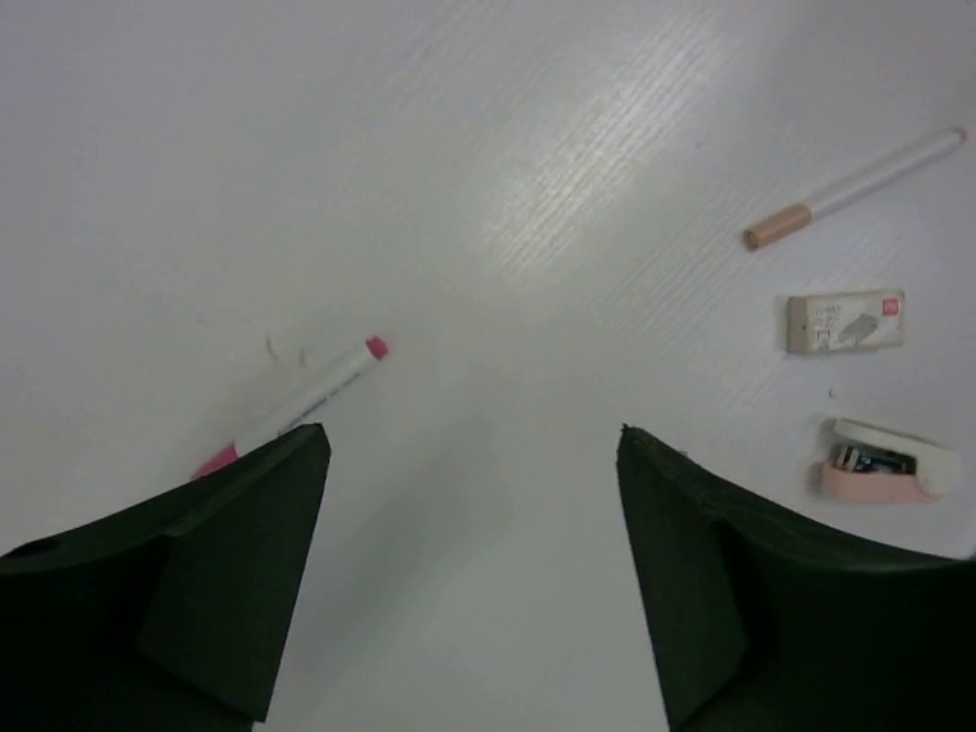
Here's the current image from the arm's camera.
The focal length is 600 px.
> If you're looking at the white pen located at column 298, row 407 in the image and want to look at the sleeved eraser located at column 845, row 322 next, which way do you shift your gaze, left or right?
right
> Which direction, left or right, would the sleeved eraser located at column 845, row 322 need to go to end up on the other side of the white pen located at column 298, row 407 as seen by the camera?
left
